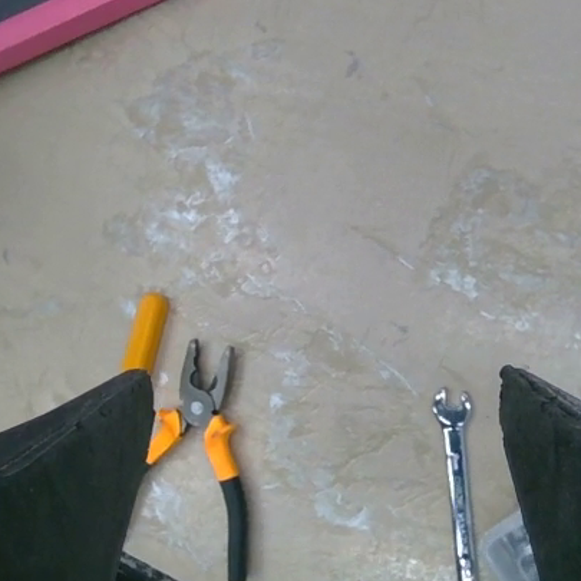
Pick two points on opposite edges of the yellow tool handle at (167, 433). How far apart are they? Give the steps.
True span ~ 2.8 cm
Edge pixels: (163, 455), (173, 409)
Span in the image = sqrt((173 - 163)**2 + (455 - 409)**2) = 47 px
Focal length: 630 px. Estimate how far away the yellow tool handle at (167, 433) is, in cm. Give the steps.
Depth = focal length * true span / span in the image = 630 * 2.8 / 47 = 37.5 cm
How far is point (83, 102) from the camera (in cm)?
43.3
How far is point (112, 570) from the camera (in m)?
0.122
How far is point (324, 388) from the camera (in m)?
0.365
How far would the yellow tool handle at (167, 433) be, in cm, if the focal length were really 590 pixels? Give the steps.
Depth = focal length * true span / span in the image = 590 * 2.8 / 47 = 35.1 cm
